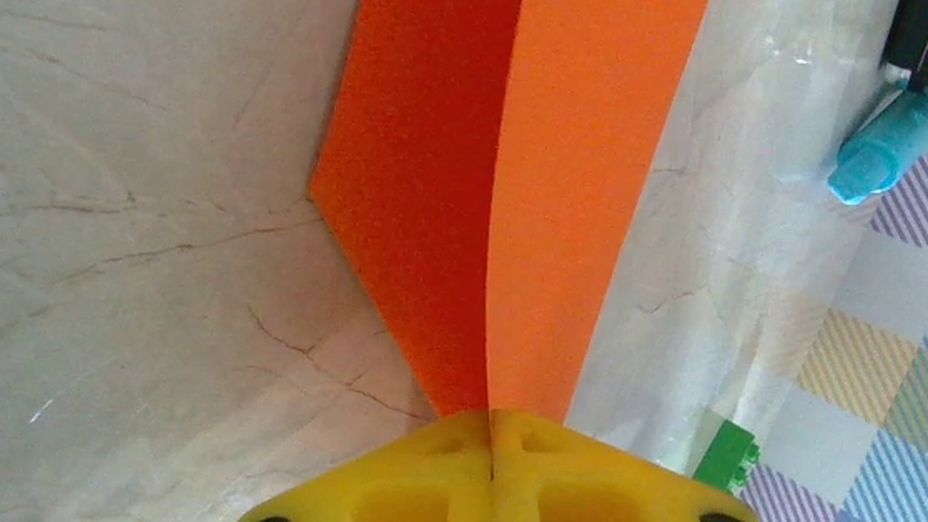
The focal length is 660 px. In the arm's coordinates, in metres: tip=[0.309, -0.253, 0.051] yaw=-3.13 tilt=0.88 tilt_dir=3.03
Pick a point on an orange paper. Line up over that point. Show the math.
Orange paper: pixel (451, 241)
Where the gripper would land: (343, 345)
Error right in the picture ≈ 0.000 m
Error up in the picture ≈ 0.032 m
Picture right, in the arm's axes = (cos(yaw), sin(yaw)) = (cos(-3.13), sin(-3.13)) = (-1.000, -0.012)
Picture up, in the arm's axes = (-sin(yaw), cos(yaw)) = (0.012, -1.000)
Move = error right × picture right + error up × picture up = 0.000 × (-1.000, -0.012) + 0.032 × (0.012, -1.000) = (0.000, -0.032) m
Target = tip + move = (0.309, -0.253) + (0.000, -0.032) = (0.309, -0.285) m
Distance to move = √(0.000² + (-0.032)²) = 0.032 m
Lined up already (within 0.02 m)? 0.032 ≥ 0.02, so no
